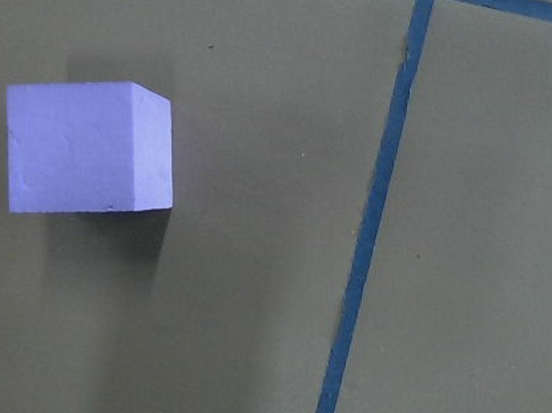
the depth at the purple block seen at x=88, y=146?
Answer:
290 mm
Check if the spot at pixel x=112, y=141 is closer to camera than the spot at pixel x=439, y=226.
Answer:
Yep
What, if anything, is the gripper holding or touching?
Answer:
No gripper fingers are visible in the photo, and nothing can be seen being held or touched.
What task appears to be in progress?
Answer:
Unclear, possibly approaching or moving a block
Distance of the purple block seen at x=88, y=146 relative to the spot at pixel x=112, y=141?
Answer:
11 mm
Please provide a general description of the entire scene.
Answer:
A purple block appears on the left side of a plain, greyish-brown surface, with soft shadows around it. A strip of blue tape or a similar blue line runs diagonally down the surface to the right of the block, and another short blue strip is visible in the upper right corner.
